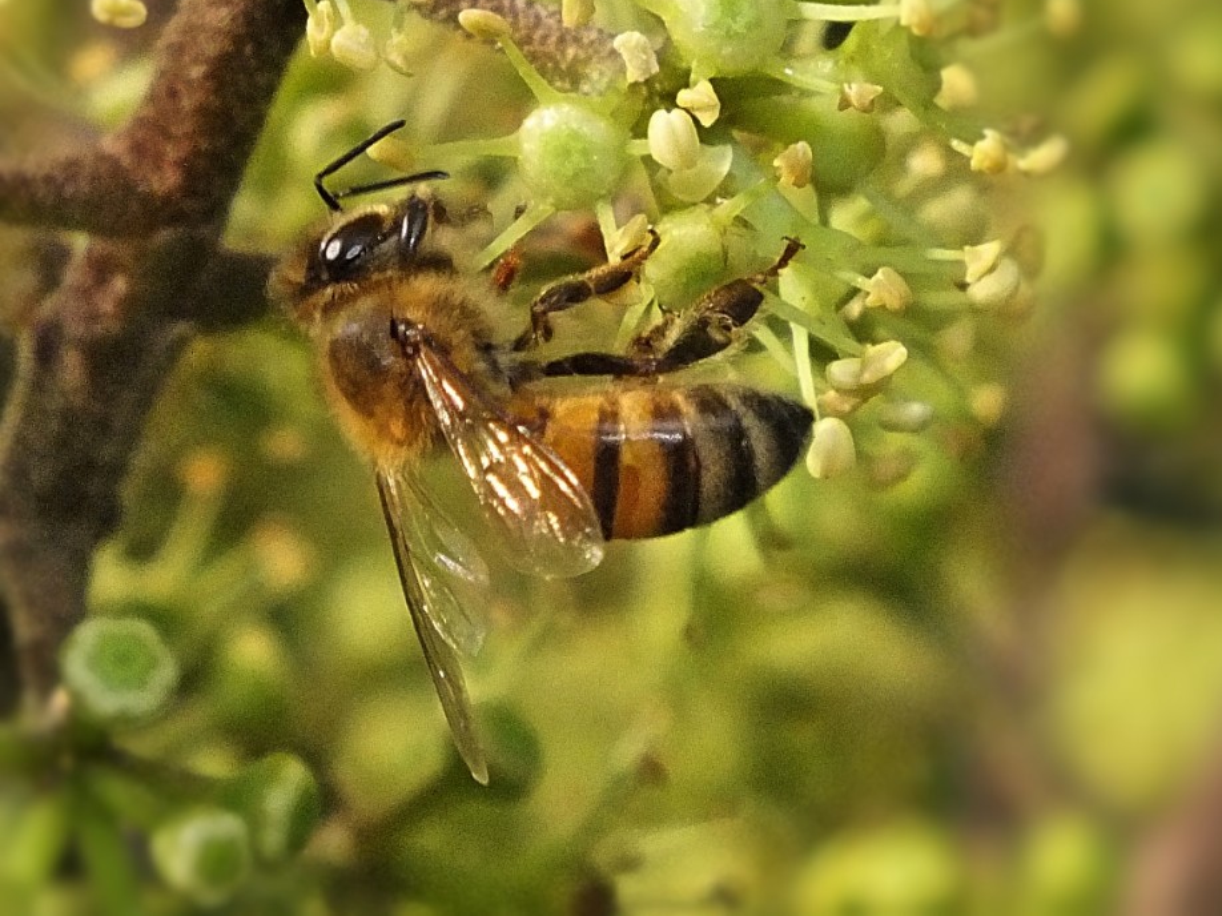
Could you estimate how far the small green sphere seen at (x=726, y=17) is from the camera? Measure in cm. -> 8.3 centimetres
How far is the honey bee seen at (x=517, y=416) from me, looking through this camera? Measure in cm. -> 9.3 centimetres
